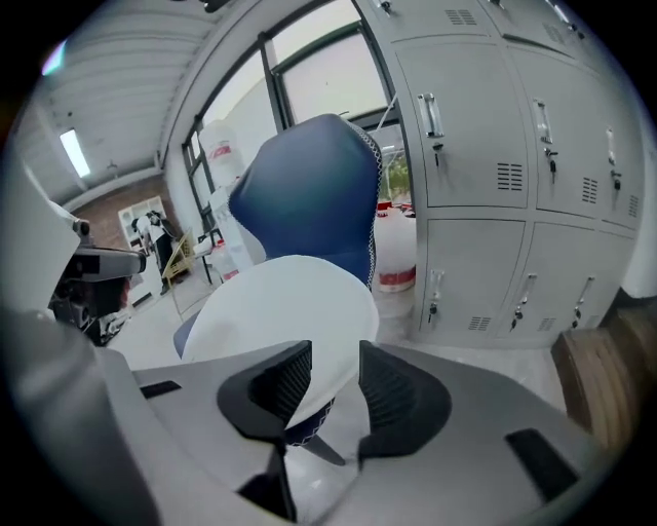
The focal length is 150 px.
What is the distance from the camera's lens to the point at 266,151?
1.332 ft

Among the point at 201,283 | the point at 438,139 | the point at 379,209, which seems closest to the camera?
the point at 438,139

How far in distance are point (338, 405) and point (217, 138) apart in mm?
1639

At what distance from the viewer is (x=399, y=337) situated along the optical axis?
23.76 inches

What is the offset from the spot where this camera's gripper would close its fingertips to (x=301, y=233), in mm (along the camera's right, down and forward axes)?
(-78, -139, 322)

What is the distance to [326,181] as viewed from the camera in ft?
1.099

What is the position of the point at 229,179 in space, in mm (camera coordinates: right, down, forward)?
(-739, -615, 928)

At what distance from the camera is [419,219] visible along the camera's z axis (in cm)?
36.5

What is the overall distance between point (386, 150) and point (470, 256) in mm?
1004

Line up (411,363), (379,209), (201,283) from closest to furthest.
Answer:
(411,363)
(379,209)
(201,283)

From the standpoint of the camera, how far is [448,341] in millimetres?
479

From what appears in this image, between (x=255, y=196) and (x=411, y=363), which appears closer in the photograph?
(x=411, y=363)

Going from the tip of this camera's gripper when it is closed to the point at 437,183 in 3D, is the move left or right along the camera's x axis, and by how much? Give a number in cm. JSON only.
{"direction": "right", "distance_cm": 26.0}

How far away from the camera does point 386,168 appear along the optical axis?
1.035 meters

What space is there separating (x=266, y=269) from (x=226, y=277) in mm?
1130

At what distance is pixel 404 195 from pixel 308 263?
42.48 inches

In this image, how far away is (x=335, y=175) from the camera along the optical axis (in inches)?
12.65

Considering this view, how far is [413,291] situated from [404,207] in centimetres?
38.3

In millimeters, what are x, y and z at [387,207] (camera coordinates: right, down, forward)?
(228, -234, 596)

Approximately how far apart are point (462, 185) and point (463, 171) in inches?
1.33

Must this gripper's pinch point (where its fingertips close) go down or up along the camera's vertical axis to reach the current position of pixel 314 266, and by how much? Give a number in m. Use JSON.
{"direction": "up", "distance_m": 0.048}

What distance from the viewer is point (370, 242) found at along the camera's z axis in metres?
0.380

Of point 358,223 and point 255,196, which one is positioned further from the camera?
point 255,196

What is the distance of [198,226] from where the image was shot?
8.510 ft

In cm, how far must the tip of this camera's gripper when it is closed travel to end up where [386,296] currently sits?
63.5

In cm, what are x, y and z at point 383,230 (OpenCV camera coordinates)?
(21.0, -13.6, 60.7)

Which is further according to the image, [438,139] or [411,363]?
[438,139]
